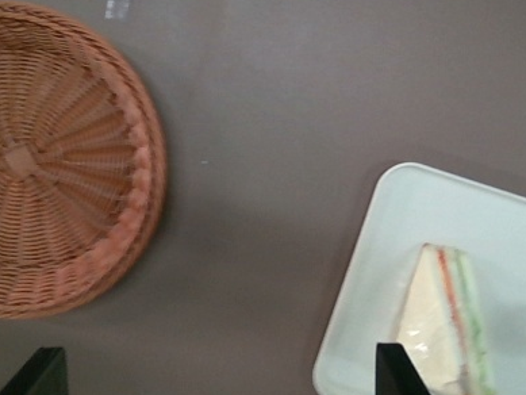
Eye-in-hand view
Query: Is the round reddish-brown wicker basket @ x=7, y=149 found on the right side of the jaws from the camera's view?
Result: No
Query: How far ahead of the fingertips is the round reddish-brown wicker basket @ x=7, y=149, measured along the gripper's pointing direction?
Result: 36.9 cm
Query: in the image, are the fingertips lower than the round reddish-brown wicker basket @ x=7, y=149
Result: Yes
